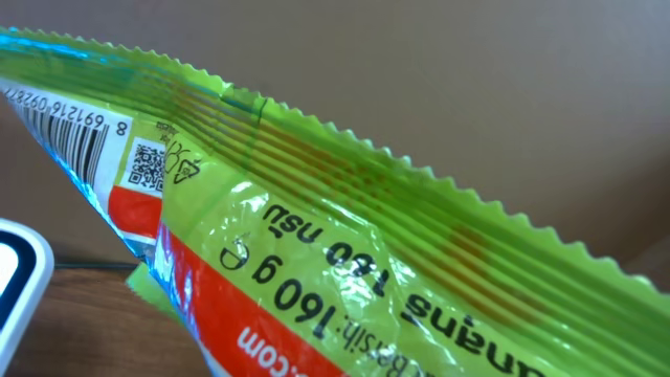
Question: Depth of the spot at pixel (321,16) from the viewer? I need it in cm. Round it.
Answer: Its depth is about 21 cm.

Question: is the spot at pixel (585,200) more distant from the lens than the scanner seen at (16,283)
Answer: yep

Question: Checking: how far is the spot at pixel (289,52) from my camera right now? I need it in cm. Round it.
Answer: Roughly 22 cm.

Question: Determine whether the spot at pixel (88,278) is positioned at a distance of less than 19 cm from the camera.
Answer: nope

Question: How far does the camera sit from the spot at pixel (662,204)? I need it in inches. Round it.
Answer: About 19 in from the camera.

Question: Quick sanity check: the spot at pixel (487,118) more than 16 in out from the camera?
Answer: nope

